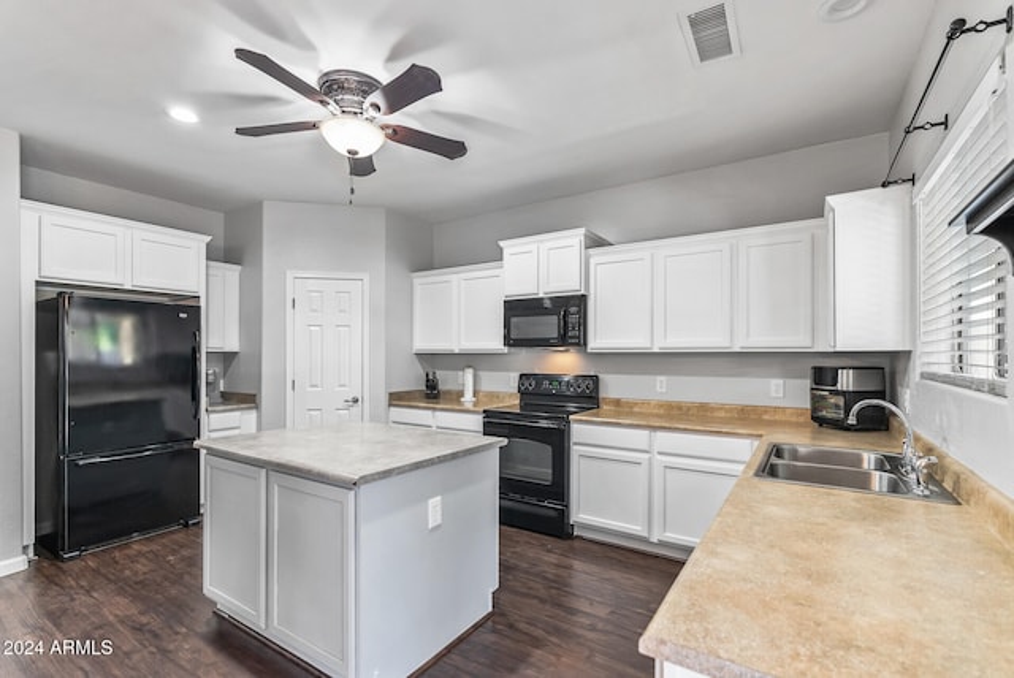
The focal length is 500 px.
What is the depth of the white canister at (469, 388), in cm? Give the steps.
Endpoints: (468, 367), (468, 404)
Physical size ≈ 35.6 cm
Apparent size = 404 - 367 = 37 px
Distance = focal length · physical size / apparent size = 500 · 35.6 / 37 = 481.1 cm
